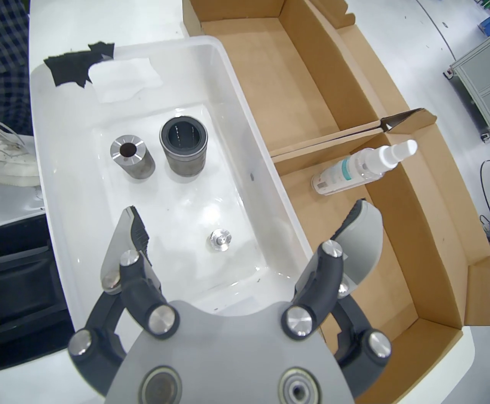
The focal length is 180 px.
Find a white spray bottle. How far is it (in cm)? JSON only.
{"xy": [360, 173], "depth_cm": 20.6}
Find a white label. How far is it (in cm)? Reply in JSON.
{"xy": [124, 78], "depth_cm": 20.2}
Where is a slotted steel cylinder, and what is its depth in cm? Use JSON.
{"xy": [132, 157], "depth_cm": 20.2}
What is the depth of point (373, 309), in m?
0.268
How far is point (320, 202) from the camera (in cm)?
29.0
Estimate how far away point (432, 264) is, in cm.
24.8
